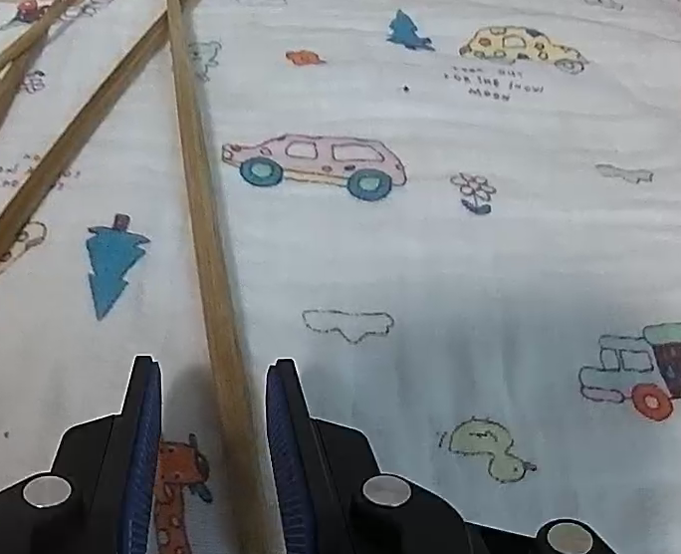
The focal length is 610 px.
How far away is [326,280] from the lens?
0.524 ft

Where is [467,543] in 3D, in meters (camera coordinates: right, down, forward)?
(0.018, 0.035, 0.074)

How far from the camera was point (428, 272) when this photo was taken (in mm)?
163

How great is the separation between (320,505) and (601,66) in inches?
8.49

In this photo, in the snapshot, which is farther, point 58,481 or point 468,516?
point 468,516

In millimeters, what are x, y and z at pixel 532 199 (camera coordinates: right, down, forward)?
(60, -22, 181)

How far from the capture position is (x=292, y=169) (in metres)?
0.184

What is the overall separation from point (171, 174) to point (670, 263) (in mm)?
156

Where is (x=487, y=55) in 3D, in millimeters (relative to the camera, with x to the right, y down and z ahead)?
(61, -85, 226)

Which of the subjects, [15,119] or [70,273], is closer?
[70,273]

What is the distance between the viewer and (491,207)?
0.178 meters

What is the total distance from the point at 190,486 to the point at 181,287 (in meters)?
0.053

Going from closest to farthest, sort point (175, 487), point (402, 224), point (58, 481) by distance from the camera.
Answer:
point (58, 481), point (175, 487), point (402, 224)

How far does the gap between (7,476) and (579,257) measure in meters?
0.160

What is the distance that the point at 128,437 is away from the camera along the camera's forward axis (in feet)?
0.296

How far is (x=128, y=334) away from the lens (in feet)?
0.476

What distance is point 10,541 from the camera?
0.063 metres

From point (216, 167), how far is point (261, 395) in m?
0.077

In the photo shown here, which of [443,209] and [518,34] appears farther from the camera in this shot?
[518,34]

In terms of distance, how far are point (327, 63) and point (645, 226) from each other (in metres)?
0.127

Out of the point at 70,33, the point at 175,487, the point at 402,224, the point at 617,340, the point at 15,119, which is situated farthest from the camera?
the point at 70,33

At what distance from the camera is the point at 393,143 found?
0.632ft

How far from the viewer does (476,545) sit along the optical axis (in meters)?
0.080
